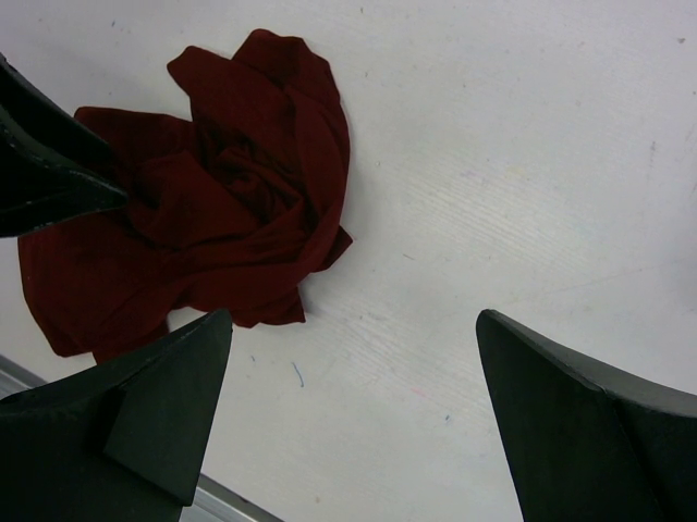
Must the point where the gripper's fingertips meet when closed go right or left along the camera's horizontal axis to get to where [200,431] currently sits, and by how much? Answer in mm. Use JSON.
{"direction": "left", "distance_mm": 43}

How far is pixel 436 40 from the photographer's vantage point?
1.144ft

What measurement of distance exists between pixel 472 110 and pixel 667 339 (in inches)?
9.45

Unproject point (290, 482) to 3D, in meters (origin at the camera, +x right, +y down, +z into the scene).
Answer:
(-0.062, 0.199, 0.394)

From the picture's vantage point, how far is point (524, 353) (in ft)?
0.35

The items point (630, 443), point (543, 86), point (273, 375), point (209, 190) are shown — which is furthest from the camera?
point (273, 375)

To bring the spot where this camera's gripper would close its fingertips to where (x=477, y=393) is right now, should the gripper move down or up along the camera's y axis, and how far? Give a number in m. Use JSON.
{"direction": "down", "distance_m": 0.088}

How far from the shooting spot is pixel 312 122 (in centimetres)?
33.3

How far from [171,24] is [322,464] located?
42.4 cm

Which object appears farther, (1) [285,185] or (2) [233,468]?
(2) [233,468]

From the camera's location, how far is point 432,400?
1.208ft

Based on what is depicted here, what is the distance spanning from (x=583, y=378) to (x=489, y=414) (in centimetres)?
30.3

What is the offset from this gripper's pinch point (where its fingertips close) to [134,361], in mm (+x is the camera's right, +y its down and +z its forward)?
(-49, 3, -54)

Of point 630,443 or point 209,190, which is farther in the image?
point 209,190

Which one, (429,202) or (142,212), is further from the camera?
(429,202)

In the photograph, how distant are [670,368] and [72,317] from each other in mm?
504

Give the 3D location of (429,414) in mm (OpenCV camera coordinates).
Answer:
(63, 127, 369)

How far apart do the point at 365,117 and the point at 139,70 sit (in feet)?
0.71

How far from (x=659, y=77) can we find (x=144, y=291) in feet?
1.45

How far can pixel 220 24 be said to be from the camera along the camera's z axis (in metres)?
0.38

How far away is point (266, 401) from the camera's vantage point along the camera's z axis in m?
0.39

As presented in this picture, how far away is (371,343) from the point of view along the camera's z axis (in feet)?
1.23

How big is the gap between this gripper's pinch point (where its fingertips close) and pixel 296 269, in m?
0.18

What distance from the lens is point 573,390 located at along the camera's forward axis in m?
0.08

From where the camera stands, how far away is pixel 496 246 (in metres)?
0.35

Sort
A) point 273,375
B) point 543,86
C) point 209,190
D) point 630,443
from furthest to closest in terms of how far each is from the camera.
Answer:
point 273,375, point 543,86, point 209,190, point 630,443

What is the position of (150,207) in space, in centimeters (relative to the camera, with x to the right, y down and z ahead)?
(-15.5, -4.6, 32.0)
